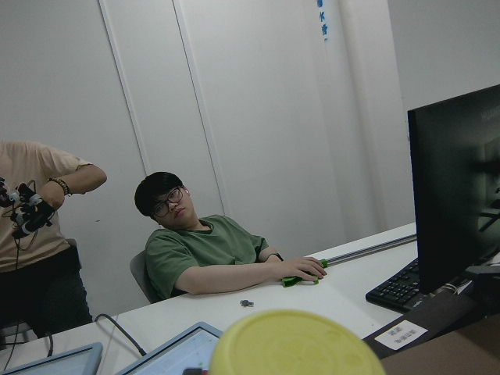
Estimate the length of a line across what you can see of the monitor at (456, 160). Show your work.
Real size ≈ 31.8 cm
Endpoints: (453, 98), (462, 270)
Size in the image = sqrt((462 - 453)^2 + (270 - 98)^2) = 172 px
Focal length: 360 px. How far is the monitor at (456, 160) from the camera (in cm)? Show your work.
Distance = focal length * real size / size in the image = 360 * 31.8 / 172 = 66.6 cm
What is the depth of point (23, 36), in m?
2.004
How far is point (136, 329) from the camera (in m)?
1.007
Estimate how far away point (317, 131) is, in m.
2.509
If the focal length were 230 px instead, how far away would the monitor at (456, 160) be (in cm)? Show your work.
Distance = focal length * real size / size in the image = 230 * 31.8 / 172 = 42.5 cm
